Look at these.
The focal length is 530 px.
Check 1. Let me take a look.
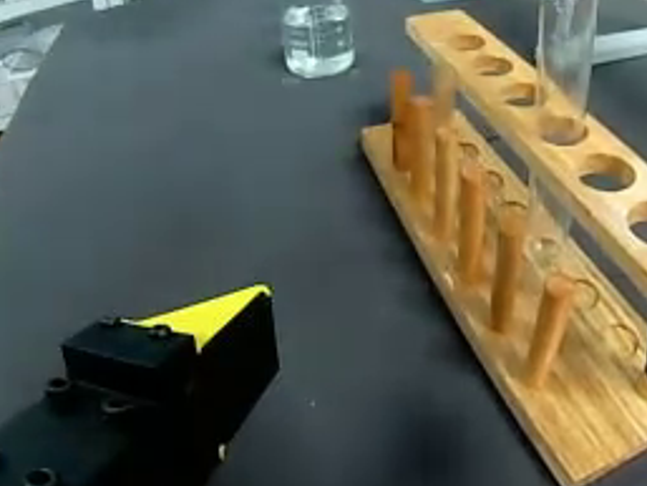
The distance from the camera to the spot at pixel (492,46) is 0.242 m.
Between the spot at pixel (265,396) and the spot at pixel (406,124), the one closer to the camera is the spot at pixel (265,396).
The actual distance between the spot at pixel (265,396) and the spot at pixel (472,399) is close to 0.086 m.
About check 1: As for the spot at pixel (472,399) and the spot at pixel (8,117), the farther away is the spot at pixel (8,117).
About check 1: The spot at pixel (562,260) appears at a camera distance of 0.227 m.
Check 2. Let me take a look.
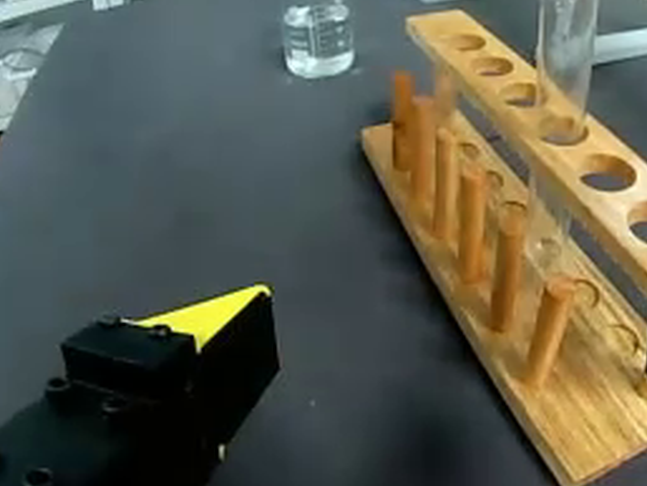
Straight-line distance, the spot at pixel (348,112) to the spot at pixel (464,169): 0.190 m.
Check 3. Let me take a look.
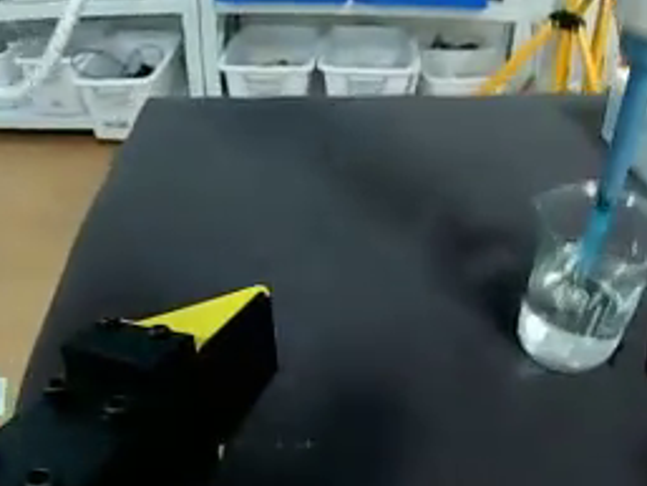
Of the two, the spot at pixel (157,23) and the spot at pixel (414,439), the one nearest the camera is the spot at pixel (414,439).
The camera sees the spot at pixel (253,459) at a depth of 0.235 m.
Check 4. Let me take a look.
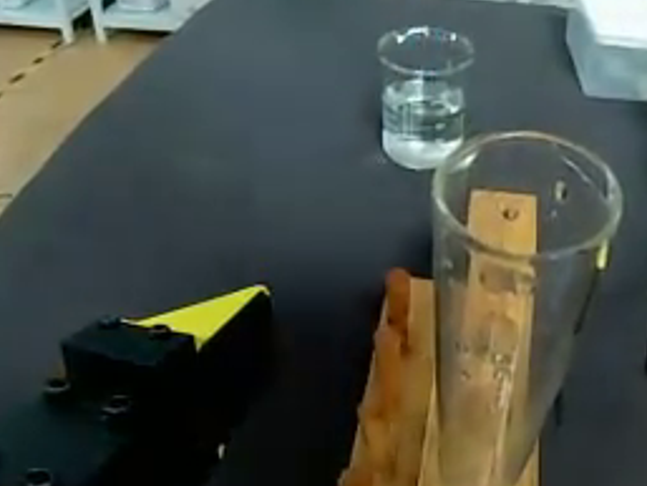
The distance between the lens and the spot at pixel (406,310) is 0.265 m.
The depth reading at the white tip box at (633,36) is 0.357 m.
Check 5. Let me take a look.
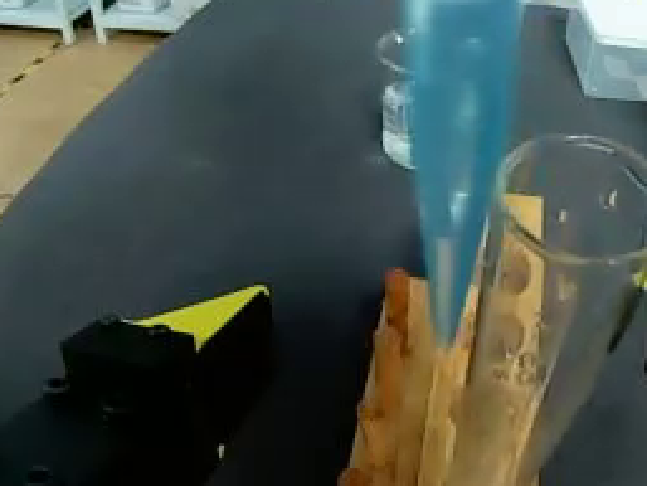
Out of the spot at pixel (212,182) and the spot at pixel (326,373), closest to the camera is the spot at pixel (326,373).
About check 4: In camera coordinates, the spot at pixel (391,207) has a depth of 0.347 m.
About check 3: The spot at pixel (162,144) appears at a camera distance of 0.440 m.
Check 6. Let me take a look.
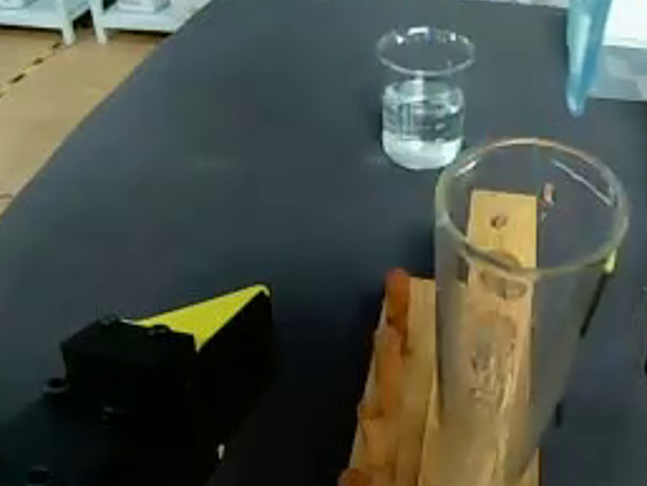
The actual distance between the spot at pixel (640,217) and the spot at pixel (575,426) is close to 0.165 m.
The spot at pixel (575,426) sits 0.229 m from the camera.
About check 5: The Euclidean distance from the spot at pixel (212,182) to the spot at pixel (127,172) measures 0.076 m.
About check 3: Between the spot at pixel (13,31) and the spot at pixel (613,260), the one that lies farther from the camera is the spot at pixel (13,31).
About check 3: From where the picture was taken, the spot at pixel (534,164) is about 0.407 m away.
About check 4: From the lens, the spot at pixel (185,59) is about 0.508 m away.
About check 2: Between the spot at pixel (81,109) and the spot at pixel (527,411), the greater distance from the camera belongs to the spot at pixel (81,109).
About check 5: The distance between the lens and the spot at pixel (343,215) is 0.346 m.
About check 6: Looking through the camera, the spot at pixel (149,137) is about 0.420 m away.
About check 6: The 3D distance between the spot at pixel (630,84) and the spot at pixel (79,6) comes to 2.630 m.
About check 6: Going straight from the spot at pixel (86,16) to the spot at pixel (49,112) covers 0.939 m.
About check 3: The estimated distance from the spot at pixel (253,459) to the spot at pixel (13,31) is 2.268 m.
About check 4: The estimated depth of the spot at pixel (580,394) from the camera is 0.241 m.
